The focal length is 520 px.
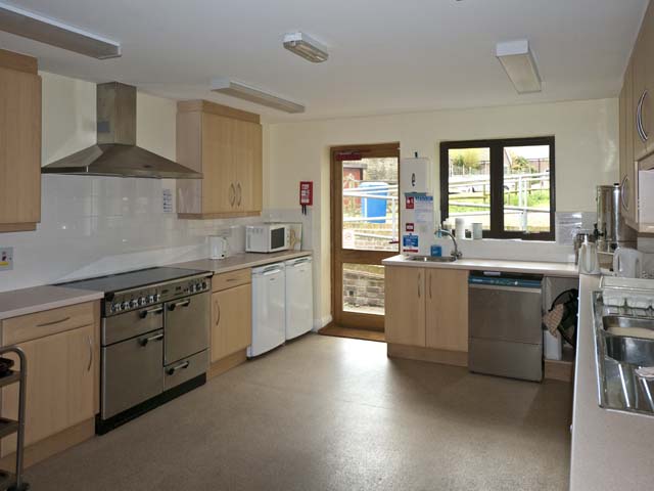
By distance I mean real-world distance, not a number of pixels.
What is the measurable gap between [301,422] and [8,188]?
7.84 feet

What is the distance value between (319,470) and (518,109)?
12.3 feet

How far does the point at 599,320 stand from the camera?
2596 mm

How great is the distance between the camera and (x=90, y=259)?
399cm

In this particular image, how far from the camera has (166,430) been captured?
11.5 feet

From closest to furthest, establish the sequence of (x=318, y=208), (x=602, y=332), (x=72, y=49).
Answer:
(x=602, y=332) < (x=72, y=49) < (x=318, y=208)

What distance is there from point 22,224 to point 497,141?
4176 millimetres

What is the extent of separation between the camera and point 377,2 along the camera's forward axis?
241 cm

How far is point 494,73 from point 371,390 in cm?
261

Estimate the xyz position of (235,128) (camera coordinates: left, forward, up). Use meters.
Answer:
(0.89, 5.06, 1.14)

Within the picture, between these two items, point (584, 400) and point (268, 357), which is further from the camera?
point (268, 357)

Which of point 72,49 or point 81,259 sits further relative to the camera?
point 81,259

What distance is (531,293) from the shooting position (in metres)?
4.36

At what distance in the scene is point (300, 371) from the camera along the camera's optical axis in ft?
15.4

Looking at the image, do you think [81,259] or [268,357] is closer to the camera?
[81,259]

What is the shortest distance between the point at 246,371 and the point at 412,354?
1.61 metres

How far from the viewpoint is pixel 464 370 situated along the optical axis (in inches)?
186

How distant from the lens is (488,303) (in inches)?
178

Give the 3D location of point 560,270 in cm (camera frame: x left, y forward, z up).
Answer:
(-195, 432, -21)

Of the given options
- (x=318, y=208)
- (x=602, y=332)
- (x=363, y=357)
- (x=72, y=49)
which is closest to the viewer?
(x=602, y=332)

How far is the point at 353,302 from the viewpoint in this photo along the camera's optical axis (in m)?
6.23

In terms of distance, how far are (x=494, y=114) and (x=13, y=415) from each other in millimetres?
4598

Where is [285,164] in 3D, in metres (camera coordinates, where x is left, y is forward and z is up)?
(0.49, 6.18, 0.97)
